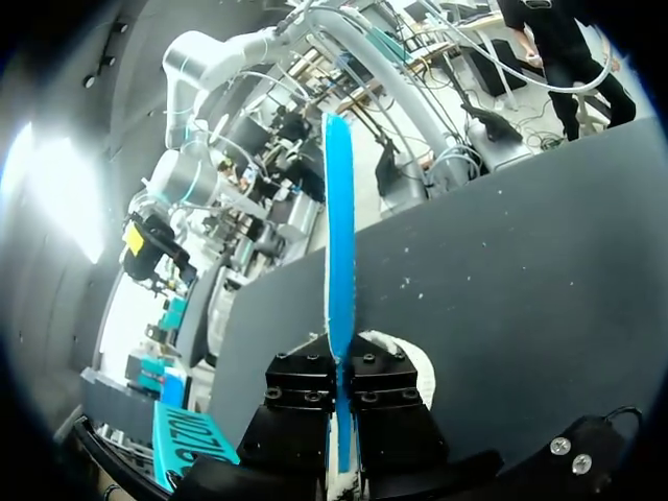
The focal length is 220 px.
Which lies at the greater depth: the spot at <529, 266> or the spot at <389, 230>? Reply in plain English.
For the spot at <529, 266> versus the spot at <389, 230>, the deeper object is the spot at <389, 230>.

How far back from the lens is the insole at pixel <336, 240>? No need to be exact. Reply in plain English.
The camera's distance to the insole at pixel <336, 240> comes out to 8 centimeters.

I want to know how far the spot at <389, 370> is from the camera. No need to be exact. Reply in plain English.
The spot at <389, 370> has a depth from the camera of 7 centimeters.

Along the viewing direction, how far away is the spot at <403, 262>? No need to be exact. Reply in plain English.
The depth at the spot at <403, 262> is 23 centimeters.

